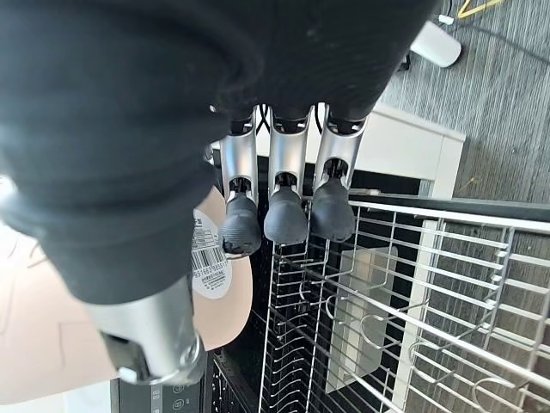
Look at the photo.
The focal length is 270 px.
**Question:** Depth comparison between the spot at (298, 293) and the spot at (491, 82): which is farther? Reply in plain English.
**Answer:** I think the spot at (491, 82).

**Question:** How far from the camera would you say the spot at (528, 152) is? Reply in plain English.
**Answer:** 540mm.

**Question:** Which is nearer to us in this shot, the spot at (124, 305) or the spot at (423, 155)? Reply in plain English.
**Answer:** That's the spot at (124, 305).

